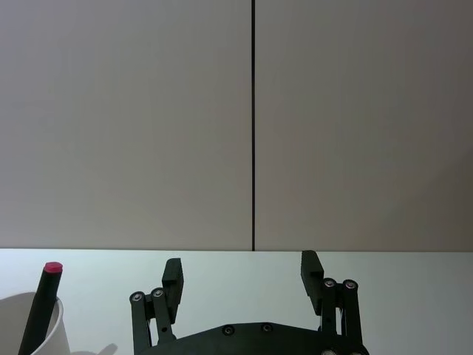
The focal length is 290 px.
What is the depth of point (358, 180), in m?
0.427
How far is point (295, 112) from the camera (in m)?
0.388
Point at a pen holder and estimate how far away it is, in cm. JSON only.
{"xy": [15, 307], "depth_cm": 27.3}
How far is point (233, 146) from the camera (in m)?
0.413
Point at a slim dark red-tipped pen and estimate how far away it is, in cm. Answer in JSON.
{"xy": [43, 303], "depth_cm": 25.2}
